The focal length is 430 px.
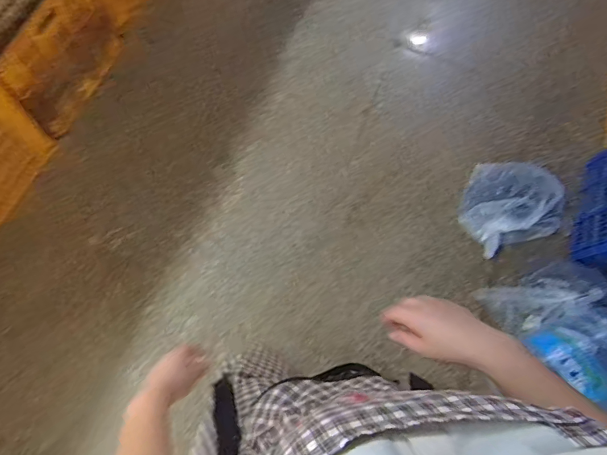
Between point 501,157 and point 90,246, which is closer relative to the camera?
point 90,246

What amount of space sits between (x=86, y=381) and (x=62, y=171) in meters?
0.720

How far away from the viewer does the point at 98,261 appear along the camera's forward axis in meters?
1.399

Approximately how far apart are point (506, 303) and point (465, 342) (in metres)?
1.162

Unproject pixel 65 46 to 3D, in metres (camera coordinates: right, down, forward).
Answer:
(-0.793, -0.604, 1.401)

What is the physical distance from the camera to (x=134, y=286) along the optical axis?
1395mm

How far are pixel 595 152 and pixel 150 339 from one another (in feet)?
5.416

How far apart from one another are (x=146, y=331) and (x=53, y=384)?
328mm

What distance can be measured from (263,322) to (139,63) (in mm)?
1139

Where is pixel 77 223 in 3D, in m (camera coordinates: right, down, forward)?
(-0.793, -0.015, 1.474)

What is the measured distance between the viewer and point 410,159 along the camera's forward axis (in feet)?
5.335

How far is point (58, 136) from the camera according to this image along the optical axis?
1.512m

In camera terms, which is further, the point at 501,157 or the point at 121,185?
the point at 501,157

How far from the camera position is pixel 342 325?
144.9 cm

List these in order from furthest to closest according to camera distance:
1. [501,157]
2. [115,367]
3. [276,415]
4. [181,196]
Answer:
[501,157], [181,196], [115,367], [276,415]

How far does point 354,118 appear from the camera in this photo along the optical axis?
1617mm

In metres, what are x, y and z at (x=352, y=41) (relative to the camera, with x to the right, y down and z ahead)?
(0.199, -0.751, 1.725)

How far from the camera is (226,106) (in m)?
1.646

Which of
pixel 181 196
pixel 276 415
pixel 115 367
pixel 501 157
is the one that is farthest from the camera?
pixel 501 157

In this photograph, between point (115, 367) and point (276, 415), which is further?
point (115, 367)

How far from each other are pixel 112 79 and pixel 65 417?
1211 millimetres

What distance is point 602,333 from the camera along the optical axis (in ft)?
4.151

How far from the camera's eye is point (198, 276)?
143.4 cm
